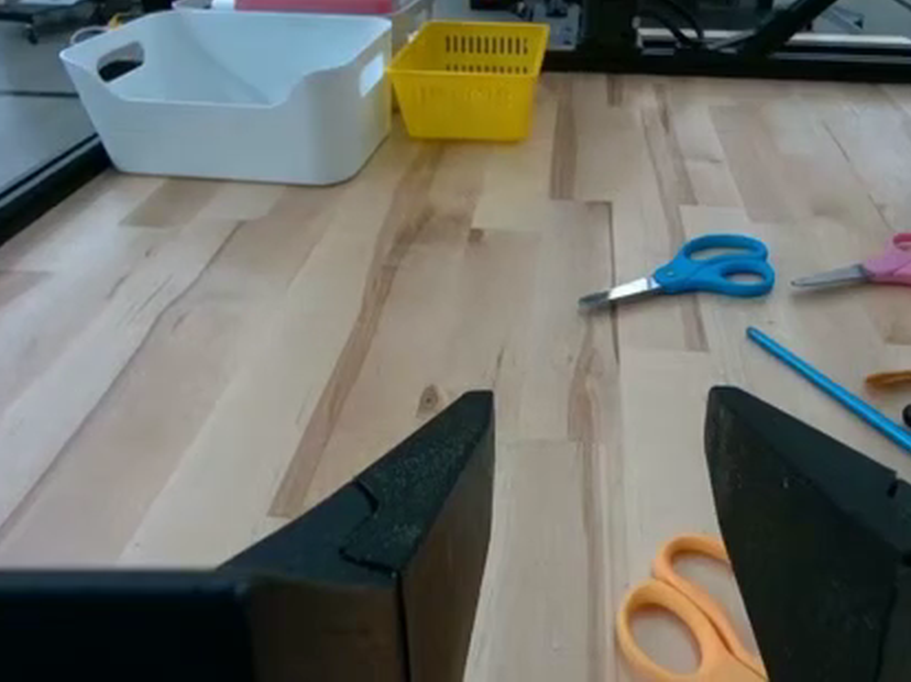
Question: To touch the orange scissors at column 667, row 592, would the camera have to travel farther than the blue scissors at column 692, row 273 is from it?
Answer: no

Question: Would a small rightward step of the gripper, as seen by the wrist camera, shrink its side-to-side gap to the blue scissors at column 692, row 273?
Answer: yes

